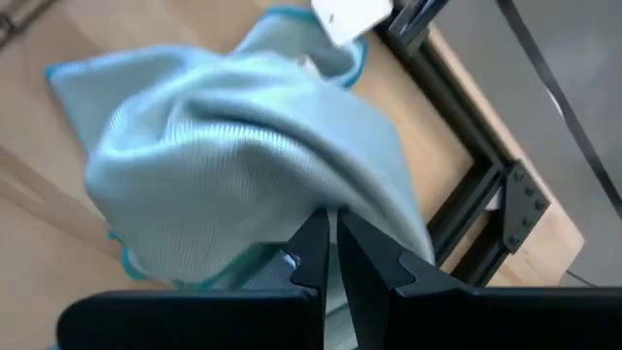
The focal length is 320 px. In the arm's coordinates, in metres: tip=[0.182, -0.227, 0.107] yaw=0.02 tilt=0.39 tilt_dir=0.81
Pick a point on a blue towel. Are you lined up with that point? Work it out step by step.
Blue towel: pixel (293, 165)
Going straight down, the gripper lands at: (276, 187)
Offset right in the image ≈ -0.018 m (measured parallel to the ground, though from here the point appears right of the landing spot)
Offset up in the image ≈ 0.022 m
Image right, in the arm's axes = (cos(yaw), sin(yaw)) = (cos(0.02), sin(0.02)) = (1.000, 0.020)
Image up, in the arm's axes = (-sin(yaw), cos(yaw)) = (-0.020, 1.000)
Move = offset right × image right + offset up × image up = -0.018 × (1.000, 0.020) + 0.022 × (-0.020, 1.000) = (-0.018, 0.022) m
New position = tip + move = (0.182, -0.227) + (-0.018, 0.022) = (0.164, -0.205) m
Distance to move = √((-0.018)² + 0.022²) = 0.028 m
Lined up (within 0.02 m)? 0.028 ≥ 0.02, so no
